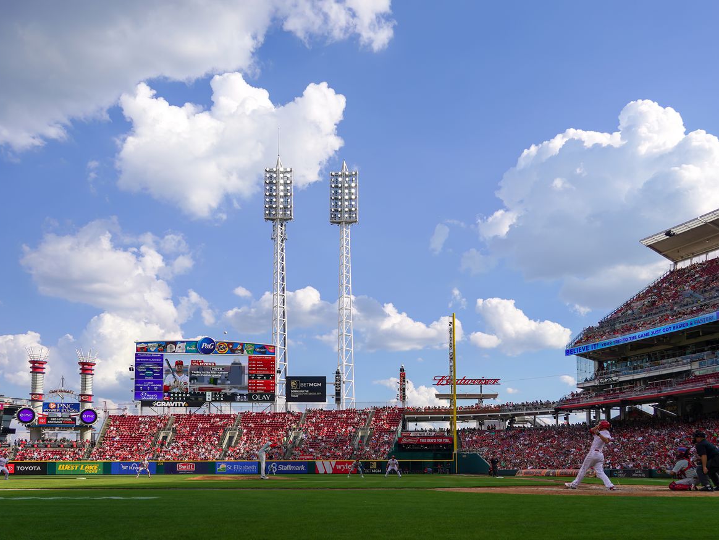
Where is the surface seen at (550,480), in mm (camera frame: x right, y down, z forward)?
(9088, 9985, 32012)

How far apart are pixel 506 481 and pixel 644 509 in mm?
19348

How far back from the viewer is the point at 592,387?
209 feet

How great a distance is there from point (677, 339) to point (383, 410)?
2937cm

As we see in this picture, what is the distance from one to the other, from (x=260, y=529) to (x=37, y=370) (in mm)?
69244

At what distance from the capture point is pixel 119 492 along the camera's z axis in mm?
22301

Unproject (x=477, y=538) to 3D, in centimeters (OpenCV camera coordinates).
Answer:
(145, 328, 825)

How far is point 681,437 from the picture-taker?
44.9 meters

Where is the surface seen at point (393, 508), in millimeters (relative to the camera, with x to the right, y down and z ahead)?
(647, 4577, 12996)

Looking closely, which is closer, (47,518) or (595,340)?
(47,518)

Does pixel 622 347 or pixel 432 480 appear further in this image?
pixel 622 347

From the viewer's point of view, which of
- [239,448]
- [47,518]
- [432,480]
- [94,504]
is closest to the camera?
[47,518]

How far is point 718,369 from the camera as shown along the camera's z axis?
48428mm

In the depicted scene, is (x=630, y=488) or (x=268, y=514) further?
(x=630, y=488)

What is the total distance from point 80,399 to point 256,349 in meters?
18.7

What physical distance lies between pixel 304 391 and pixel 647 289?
3676 cm

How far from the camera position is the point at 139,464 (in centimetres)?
5254

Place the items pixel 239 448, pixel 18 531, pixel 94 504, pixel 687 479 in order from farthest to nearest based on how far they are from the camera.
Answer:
pixel 239 448
pixel 687 479
pixel 94 504
pixel 18 531

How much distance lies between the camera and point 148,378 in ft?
221

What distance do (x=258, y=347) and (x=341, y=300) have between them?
10.1 metres

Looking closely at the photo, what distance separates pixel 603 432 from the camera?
55.1 feet

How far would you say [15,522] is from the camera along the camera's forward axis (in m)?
10.6

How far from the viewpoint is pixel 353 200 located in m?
75.7
